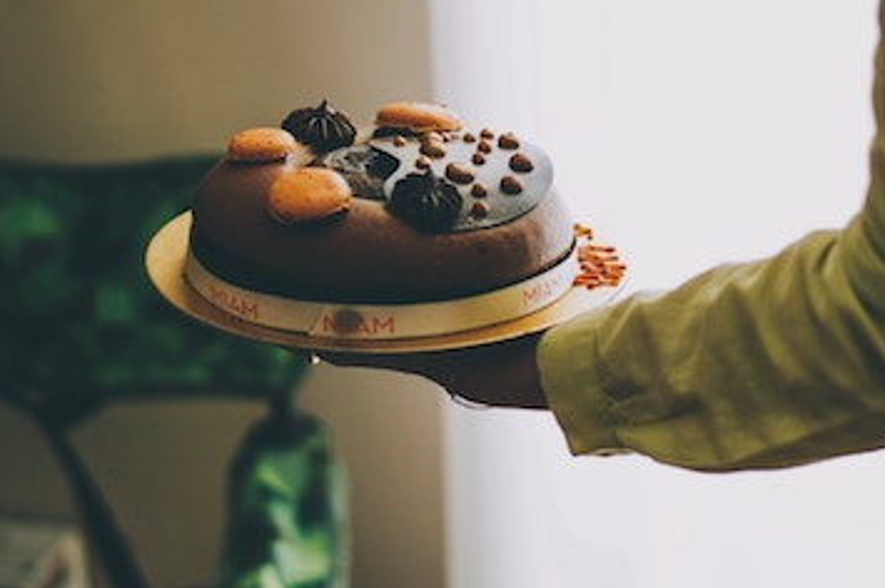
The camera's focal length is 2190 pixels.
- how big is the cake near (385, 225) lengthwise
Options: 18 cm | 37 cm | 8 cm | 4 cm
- 18 cm
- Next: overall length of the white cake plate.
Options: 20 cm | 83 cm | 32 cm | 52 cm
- 20 cm
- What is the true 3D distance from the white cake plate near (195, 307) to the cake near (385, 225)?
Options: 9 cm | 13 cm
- 9 cm
